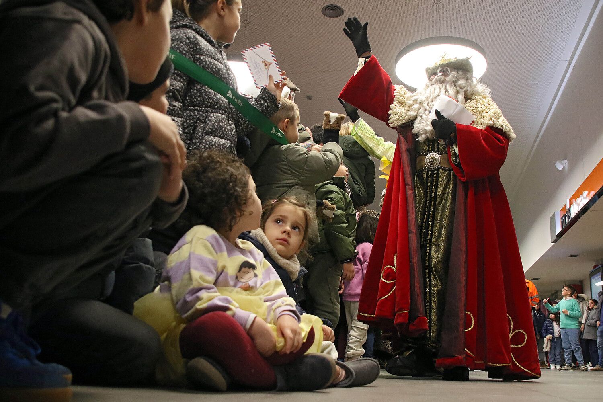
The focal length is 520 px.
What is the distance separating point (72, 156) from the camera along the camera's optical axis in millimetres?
657

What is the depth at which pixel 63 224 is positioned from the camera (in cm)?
71

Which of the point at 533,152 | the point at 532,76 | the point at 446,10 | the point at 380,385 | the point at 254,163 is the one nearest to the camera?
the point at 380,385

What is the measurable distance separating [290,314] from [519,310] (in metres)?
1.62

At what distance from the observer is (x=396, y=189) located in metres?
2.78

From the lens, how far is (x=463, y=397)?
1316mm

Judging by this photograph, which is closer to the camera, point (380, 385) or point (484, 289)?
point (380, 385)

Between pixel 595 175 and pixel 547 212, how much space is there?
3425 mm

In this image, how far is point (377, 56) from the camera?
21.5ft

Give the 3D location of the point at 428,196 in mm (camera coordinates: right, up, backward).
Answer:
(676, 25, -2752)

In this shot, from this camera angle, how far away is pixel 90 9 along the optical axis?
2.41 ft

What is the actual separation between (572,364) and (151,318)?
1163 cm

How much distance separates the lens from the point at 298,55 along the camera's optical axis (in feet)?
21.3

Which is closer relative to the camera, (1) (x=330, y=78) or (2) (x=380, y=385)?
(2) (x=380, y=385)

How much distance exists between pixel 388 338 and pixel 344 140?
162 centimetres

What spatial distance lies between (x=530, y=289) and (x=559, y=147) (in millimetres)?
3889

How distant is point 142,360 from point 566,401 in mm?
1019

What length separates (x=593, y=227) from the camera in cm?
845

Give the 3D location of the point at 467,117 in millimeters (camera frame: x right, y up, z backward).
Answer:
(881, 444, -2746)

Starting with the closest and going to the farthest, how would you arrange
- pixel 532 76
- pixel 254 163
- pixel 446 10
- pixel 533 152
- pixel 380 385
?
pixel 380 385, pixel 254 163, pixel 446 10, pixel 532 76, pixel 533 152

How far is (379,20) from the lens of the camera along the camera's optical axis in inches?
227

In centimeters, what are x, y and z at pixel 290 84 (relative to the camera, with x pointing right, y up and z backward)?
(-5, 52, -231)

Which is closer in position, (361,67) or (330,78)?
(361,67)
